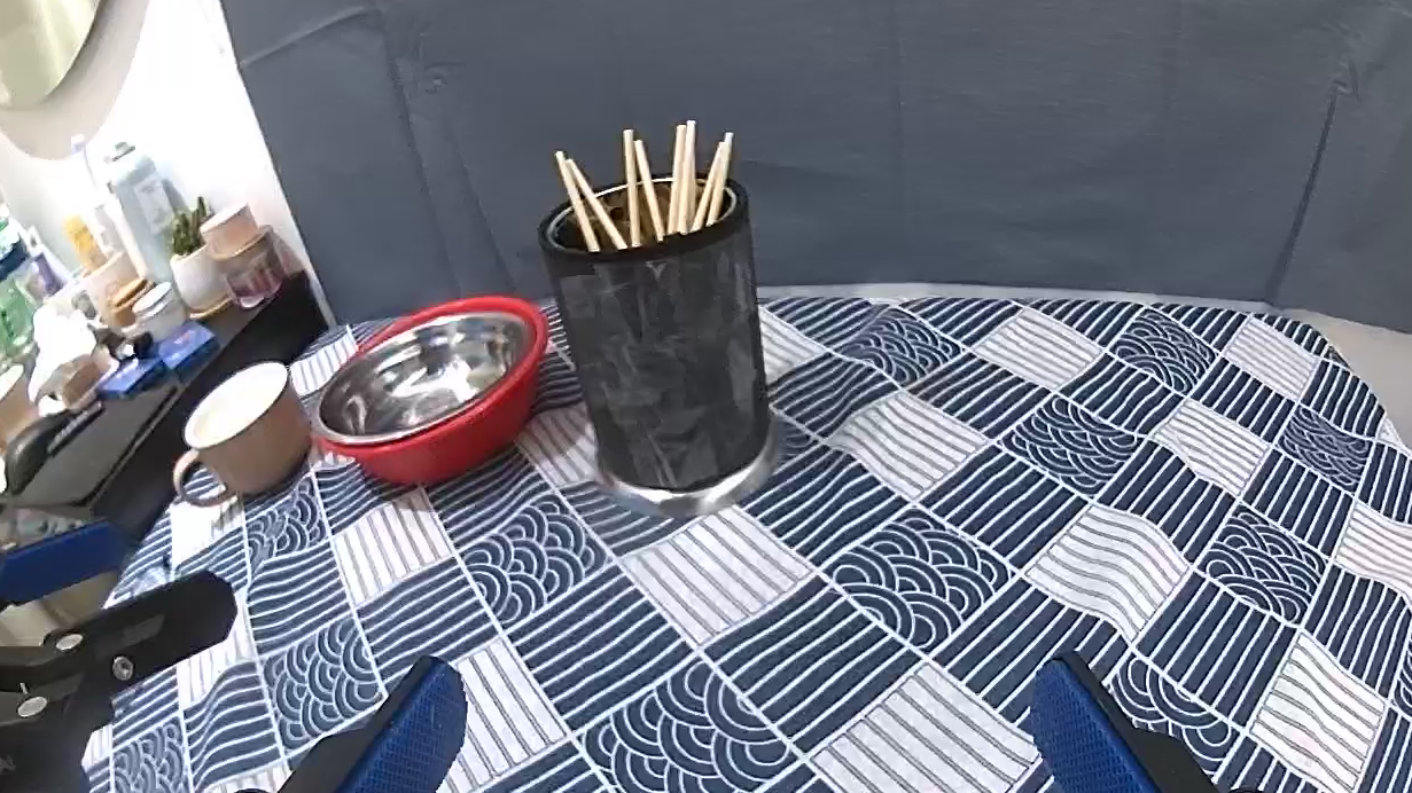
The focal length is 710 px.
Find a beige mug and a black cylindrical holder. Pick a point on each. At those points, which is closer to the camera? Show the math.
Beige mug: pixel (247, 429), depth ≈ 41.7 cm
Black cylindrical holder: pixel (661, 324), depth ≈ 32.6 cm
Depths: 32.6 < 41.7
Closer: black cylindrical holder
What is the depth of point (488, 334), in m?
0.494
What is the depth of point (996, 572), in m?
0.345
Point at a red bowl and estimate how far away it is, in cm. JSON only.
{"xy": [457, 444], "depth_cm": 40.9}
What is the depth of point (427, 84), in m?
0.475
